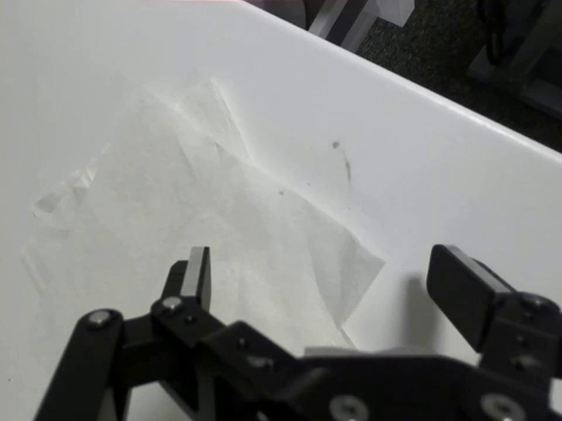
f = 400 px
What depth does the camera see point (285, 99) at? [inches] 7.7
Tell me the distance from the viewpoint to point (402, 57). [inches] 40.9
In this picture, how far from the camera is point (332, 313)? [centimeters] 18.8
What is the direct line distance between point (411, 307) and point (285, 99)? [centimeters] 11.1
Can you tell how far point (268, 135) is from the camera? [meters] 0.199
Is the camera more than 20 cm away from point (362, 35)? yes
